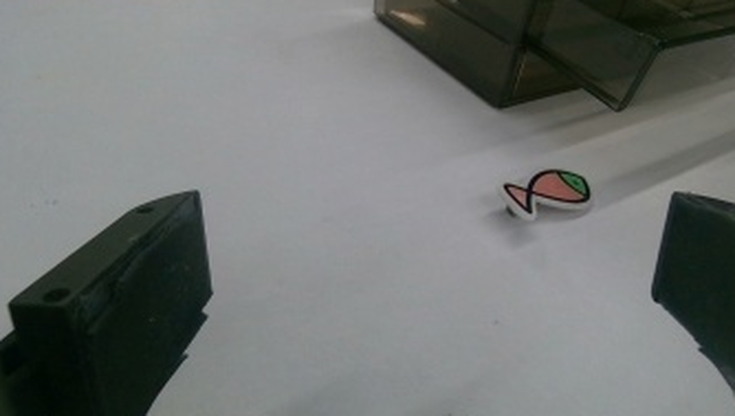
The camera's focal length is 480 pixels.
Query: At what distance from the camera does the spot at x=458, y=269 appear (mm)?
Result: About 168 millimeters.
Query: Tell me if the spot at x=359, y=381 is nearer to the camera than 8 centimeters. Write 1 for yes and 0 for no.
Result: 0
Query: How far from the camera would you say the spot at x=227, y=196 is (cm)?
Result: Depth: 18.6 centimeters.
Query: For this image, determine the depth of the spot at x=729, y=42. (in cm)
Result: Roughly 20.2 centimeters from the viewpoint.
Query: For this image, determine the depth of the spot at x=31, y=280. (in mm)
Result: I'd estimate 150 millimeters.
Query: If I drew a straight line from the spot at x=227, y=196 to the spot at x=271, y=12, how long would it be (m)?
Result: 0.191 meters or so.
